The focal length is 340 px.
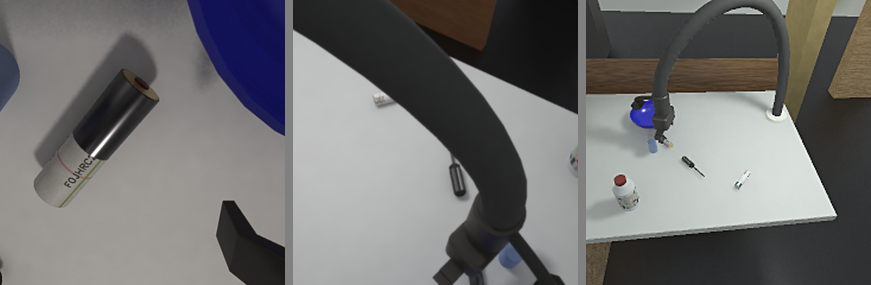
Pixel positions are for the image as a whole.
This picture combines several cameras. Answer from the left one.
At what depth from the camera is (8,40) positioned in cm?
14.1

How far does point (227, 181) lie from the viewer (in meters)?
0.18

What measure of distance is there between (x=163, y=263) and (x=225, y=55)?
14.2 cm

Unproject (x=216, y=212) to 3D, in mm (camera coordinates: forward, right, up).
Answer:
(194, 40, -39)

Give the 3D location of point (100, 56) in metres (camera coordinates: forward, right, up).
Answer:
(0.147, -0.018, 0.037)

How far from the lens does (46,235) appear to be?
195 millimetres

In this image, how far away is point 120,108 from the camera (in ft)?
0.45

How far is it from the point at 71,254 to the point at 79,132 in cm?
9.3

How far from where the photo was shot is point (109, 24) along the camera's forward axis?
141 millimetres

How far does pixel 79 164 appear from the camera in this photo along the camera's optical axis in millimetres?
148

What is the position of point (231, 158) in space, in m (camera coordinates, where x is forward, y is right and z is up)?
(0.177, 0.045, -0.008)

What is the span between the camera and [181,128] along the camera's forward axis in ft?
0.55

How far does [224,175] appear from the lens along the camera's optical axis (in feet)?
0.60

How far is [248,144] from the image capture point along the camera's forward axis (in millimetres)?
174
